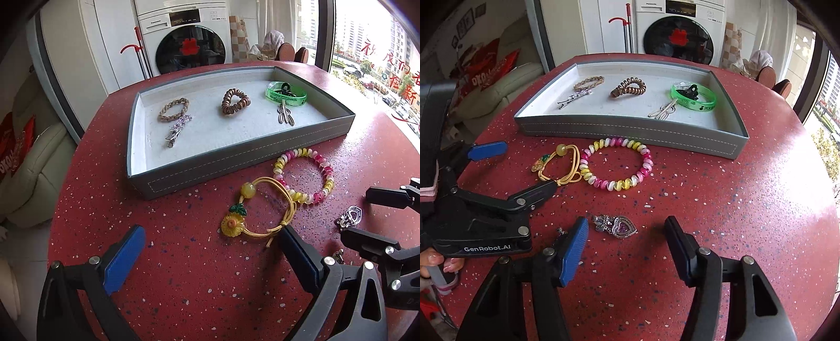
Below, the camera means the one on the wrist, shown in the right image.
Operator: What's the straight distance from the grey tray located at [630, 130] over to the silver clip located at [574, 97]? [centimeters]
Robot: They're about 14.2 cm apart.
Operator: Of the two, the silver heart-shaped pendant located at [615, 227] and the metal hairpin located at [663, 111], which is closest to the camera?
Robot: It's the silver heart-shaped pendant.
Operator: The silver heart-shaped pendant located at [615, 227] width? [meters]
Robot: 0.015 m wide.
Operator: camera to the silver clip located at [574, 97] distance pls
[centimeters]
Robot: About 23.1 cm from the camera.
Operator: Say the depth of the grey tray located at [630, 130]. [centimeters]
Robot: It's roughly 15.8 cm from the lens.
